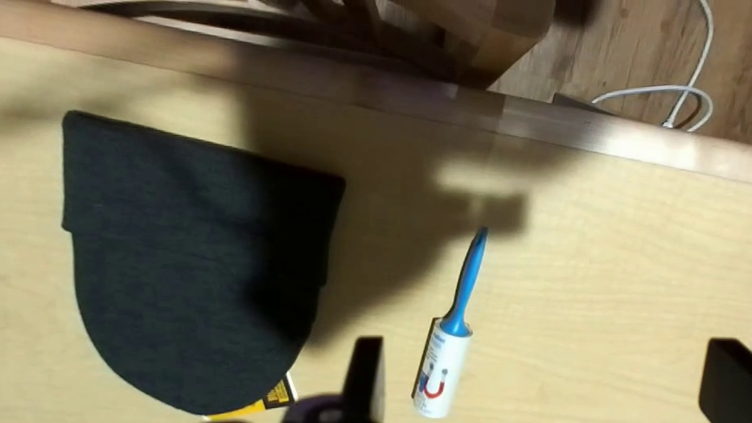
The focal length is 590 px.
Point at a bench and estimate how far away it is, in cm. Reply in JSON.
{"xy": [594, 362], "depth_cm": 51.3}
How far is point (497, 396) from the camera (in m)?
0.524
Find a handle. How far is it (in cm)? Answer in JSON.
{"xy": [466, 282], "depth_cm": 47.2}
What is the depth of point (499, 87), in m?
1.182
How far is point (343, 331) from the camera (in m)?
0.495
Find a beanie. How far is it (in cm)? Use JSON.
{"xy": [193, 264], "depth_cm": 44.7}
